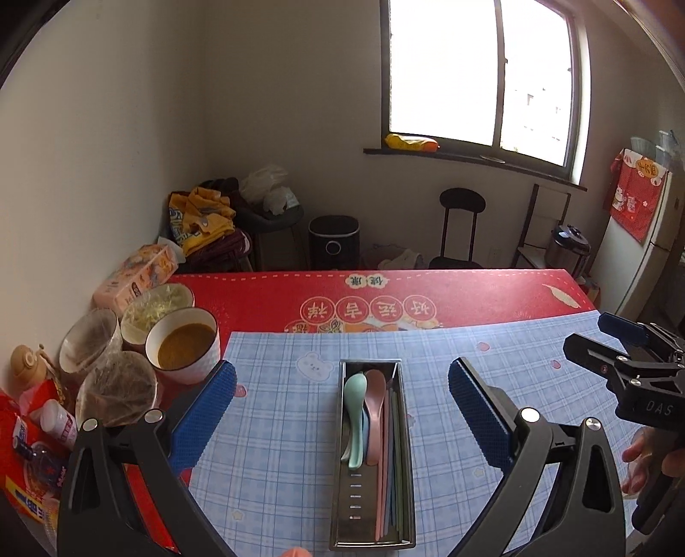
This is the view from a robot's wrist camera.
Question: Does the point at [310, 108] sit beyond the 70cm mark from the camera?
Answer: Yes.

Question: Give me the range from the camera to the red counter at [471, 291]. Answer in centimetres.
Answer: 58.6cm.

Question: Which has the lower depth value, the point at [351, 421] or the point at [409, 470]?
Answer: The point at [409, 470].

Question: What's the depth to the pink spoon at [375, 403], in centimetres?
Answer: 35.8cm.

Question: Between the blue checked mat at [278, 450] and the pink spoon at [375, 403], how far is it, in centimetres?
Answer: 15.7cm.

